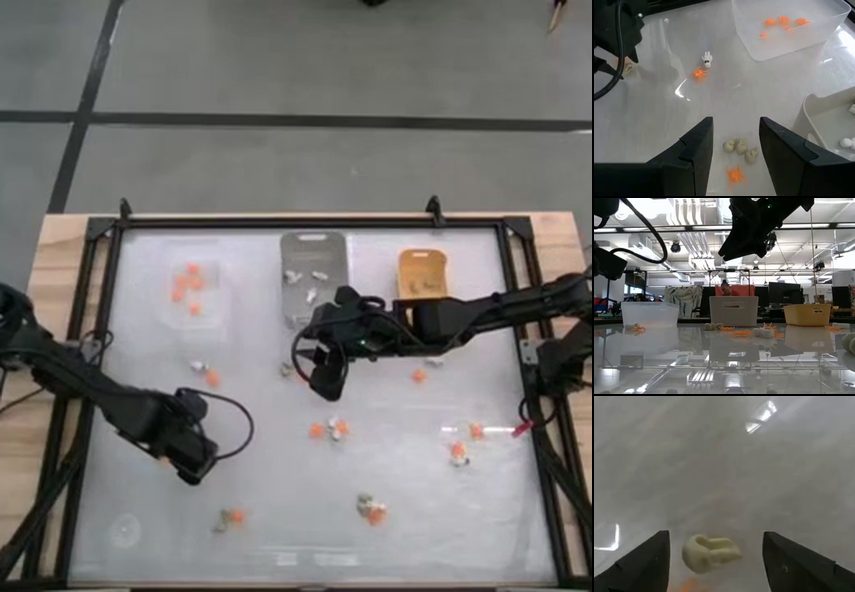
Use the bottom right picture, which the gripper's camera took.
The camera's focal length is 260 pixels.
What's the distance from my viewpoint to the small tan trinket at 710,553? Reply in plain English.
11.3 cm, roughly.
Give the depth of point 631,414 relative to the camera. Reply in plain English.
Approximately 9.8 cm.
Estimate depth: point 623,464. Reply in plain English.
Around 10.4 cm.
